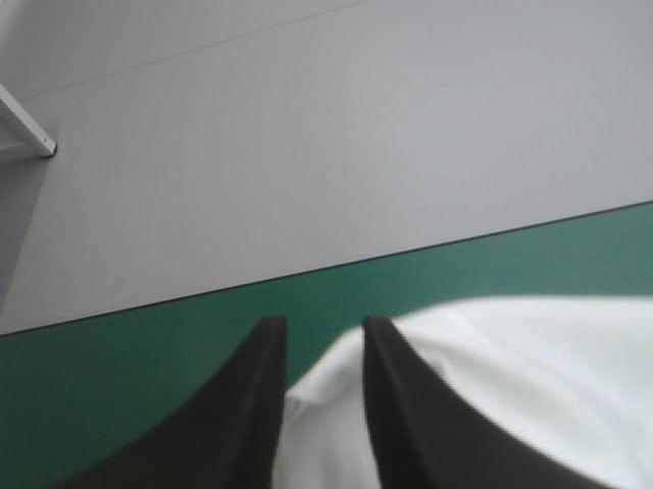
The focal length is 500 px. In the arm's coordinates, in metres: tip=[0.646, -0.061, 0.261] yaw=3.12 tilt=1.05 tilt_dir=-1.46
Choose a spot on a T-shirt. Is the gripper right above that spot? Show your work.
T-shirt: at (510, 376)
Where the gripper would land: below the image
Gap right in the image: about 0.064 m
Gap up in the image: about 0.055 m
Image right, in the arm's axes = (cos(yaw), sin(yaw)) = (cos(3.12), sin(3.12)) = (-1.000, 0.022)
Image up, in the arm's axes = (-sin(yaw), cos(yaw)) = (-0.022, -1.000)
Move = gap right * image right + gap up * image up = 0.064 * (-1.000, 0.022) + 0.055 * (-0.022, -1.000) = (-0.065, -0.054) m
Target = tip + move = (0.646, -0.061) + (-0.065, -0.054) = (0.581, -0.115) m
Length of the move = sqrt((-0.065)^2 + (-0.054)^2) = 0.085 m
Lined up (within 0.02 m)? 0.085 >= 0.02, so no
